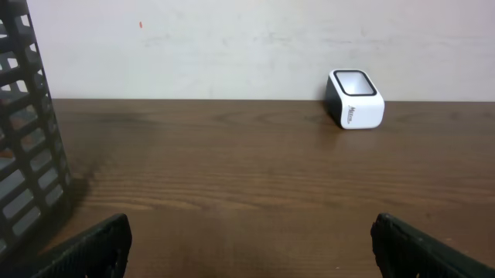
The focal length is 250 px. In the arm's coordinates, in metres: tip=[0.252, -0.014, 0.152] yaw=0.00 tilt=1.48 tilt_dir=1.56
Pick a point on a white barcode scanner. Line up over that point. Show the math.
White barcode scanner: at (354, 103)
Going straight down, the gripper lands: below the picture
Error right in the picture ~ 0.204 m
Error up in the picture ~ 0.377 m
Picture right, in the arm's axes = (cos(yaw), sin(yaw)) = (cos(0.00), sin(0.00)) = (1.000, 0.000)
Picture up, in the arm's axes = (-sin(yaw), cos(yaw)) = (0.000, 1.000)
Move = error right * picture right + error up * picture up = 0.204 * (1.000, 0.000) + 0.377 * (0.000, 1.000) = (0.204, 0.377) m
Goal = tip + move = (0.252, -0.014) + (0.204, 0.377) = (0.456, 0.363) m
Distance to move = sqrt(0.204**2 + 0.377**2) = 0.429 m
Lined up to begin with (within 0.02 m)? 0.429 >= 0.02, so no
